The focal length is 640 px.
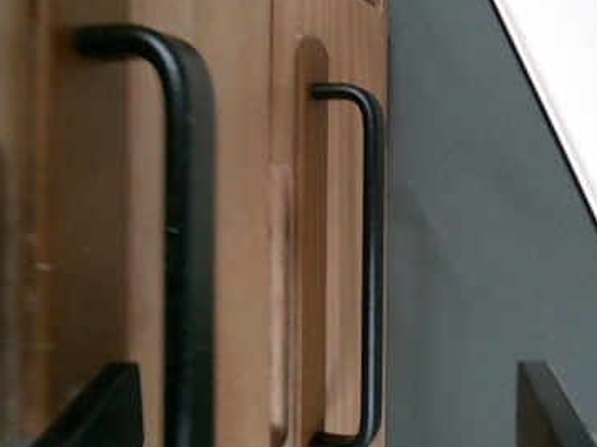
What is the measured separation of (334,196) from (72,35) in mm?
185

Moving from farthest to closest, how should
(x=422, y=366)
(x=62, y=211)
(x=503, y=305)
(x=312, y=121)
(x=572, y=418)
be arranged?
(x=422, y=366) → (x=503, y=305) → (x=312, y=121) → (x=62, y=211) → (x=572, y=418)

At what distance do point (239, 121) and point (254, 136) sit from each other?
0.01m

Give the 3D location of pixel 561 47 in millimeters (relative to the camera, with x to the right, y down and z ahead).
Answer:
(161, -108, 369)

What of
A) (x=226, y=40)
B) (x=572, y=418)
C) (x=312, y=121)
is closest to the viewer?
(x=572, y=418)

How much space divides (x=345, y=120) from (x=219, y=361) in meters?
0.15

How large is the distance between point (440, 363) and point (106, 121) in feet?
1.03

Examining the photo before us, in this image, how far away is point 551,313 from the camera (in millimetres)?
388

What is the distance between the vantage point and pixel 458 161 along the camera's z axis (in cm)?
40.4

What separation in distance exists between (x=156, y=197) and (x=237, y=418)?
10.1cm

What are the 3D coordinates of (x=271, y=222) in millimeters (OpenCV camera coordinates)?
(-11, -1, 262)

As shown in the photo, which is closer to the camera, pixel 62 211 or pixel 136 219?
pixel 62 211

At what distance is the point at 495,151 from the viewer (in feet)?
1.29

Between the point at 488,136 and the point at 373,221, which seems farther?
the point at 488,136

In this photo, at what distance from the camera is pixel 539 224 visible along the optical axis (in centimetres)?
38.6

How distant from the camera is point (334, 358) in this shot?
1.072 ft

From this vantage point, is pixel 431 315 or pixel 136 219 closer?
pixel 136 219

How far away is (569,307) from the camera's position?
382mm

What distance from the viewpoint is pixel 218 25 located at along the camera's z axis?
0.708ft

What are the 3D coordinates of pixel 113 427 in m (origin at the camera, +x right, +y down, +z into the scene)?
(-0.036, 0.040, 0.135)

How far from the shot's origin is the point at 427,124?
41.1 cm

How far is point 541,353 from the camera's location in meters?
0.39

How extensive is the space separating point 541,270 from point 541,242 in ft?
0.06
